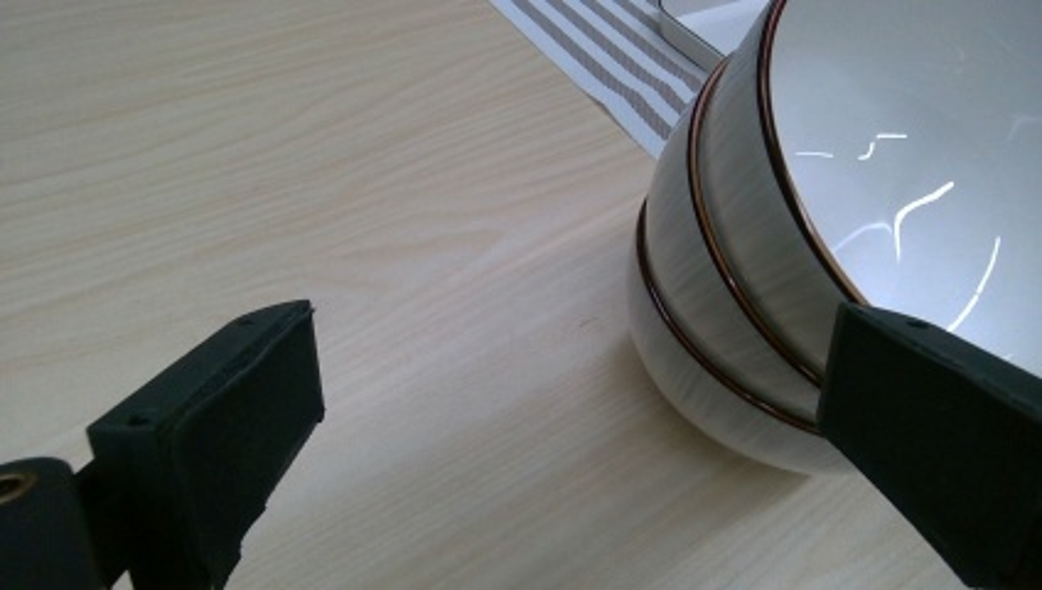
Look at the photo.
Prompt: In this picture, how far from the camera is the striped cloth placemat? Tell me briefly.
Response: 13.4 inches.

